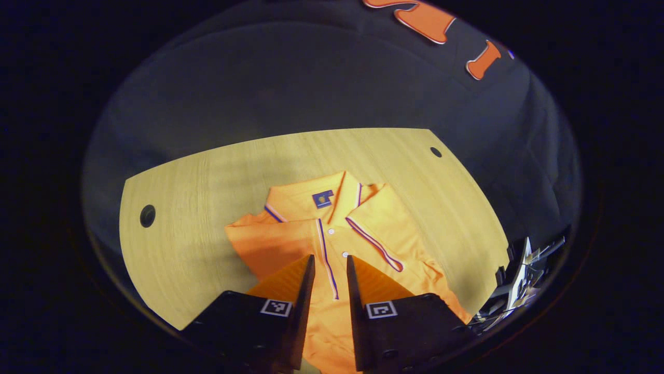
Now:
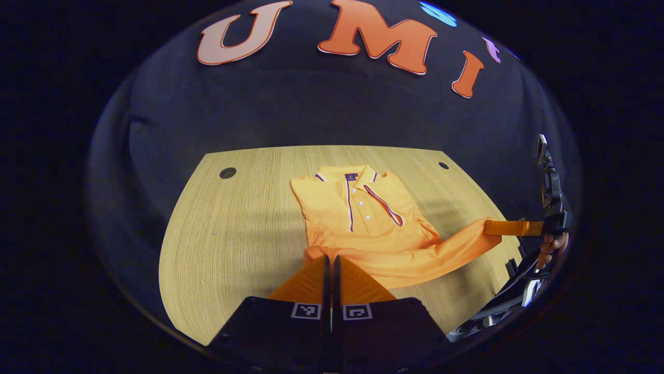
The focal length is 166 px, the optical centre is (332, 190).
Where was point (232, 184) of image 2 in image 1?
[156, 238]
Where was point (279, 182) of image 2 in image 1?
[210, 228]
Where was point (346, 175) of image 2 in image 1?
[315, 198]
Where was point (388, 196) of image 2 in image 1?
[383, 230]
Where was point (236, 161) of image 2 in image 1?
[154, 190]
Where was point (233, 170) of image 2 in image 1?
[152, 210]
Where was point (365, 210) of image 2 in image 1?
hidden
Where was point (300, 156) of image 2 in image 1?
[234, 165]
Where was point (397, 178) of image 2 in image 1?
[391, 192]
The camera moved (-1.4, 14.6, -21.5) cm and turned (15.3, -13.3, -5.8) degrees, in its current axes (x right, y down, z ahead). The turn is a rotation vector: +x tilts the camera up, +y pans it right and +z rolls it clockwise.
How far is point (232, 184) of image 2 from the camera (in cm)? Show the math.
Match in image 1: (156, 238)
Lens distortion: too large to triangulate
Depth by eye ≈ 42.7 cm
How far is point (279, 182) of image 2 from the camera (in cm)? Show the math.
Match in image 1: (210, 228)
Lens distortion: too large to triangulate
Depth by eye ≈ 45.6 cm
